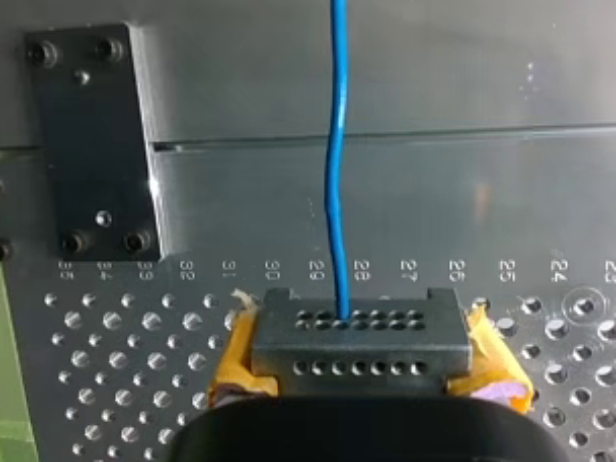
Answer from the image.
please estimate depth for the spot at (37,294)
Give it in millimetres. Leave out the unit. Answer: 300
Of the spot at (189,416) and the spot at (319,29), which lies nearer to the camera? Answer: spot at (319,29)
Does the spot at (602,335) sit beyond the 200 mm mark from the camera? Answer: yep
